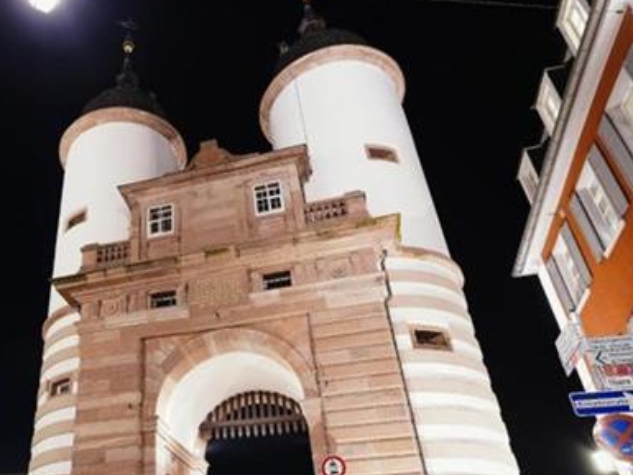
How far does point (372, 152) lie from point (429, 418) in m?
11.6

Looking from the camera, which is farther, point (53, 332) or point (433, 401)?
point (53, 332)

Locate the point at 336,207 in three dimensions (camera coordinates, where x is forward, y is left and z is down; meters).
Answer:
(19.31, -0.55, -0.94)

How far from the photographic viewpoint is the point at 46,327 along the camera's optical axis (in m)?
21.3

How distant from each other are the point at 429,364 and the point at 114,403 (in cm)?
955

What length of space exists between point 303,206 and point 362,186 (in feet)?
13.8

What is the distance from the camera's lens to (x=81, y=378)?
50.9 feet

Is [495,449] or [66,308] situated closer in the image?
[495,449]

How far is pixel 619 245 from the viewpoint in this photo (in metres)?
16.6

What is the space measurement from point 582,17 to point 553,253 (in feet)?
24.9

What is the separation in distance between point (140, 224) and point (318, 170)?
7.92m

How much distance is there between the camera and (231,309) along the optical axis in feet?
54.2

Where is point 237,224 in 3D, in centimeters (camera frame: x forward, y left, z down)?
(1936, 280, -43)

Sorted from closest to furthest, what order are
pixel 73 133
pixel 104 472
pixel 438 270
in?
pixel 104 472
pixel 438 270
pixel 73 133

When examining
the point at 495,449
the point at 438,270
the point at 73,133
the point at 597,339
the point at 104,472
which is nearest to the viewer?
the point at 597,339

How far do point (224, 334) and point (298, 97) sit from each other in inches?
546

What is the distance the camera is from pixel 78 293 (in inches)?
685

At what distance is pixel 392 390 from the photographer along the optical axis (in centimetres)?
1463

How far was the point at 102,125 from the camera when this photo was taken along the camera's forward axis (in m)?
27.4

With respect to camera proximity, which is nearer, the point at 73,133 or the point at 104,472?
the point at 104,472

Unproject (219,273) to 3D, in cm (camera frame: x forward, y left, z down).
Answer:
(1723, 307, 114)

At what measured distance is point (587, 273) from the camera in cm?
1871

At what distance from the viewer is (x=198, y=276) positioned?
17208 mm
